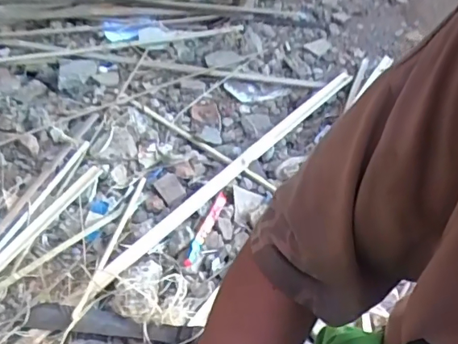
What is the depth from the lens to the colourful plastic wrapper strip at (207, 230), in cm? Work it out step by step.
Opposite edges: (224, 192), (185, 268)
True span parallel to the image plane ≈ 16.2 cm
Span in pixels = sqrt((224 - 185)^2 + (268 - 192)^2) = 85 px
Focal length ≈ 500 px
Depth = focal length * true span / span in pixels = 500 * 16.2 / 85 = 95.3 cm
